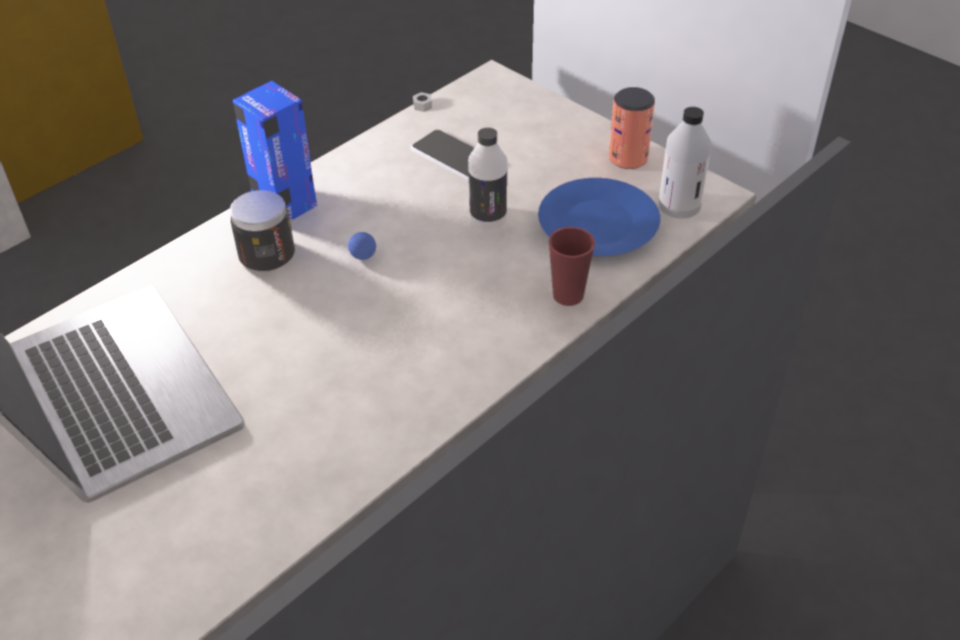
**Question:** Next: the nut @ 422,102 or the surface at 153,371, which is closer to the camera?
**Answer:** surface at 153,371

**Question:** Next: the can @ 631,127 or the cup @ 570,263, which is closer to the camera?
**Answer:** cup

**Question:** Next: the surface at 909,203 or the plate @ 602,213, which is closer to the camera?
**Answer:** plate @ 602,213

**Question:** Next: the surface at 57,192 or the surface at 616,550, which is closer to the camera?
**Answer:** surface at 616,550

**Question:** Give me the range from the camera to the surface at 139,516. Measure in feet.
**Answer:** 4.3

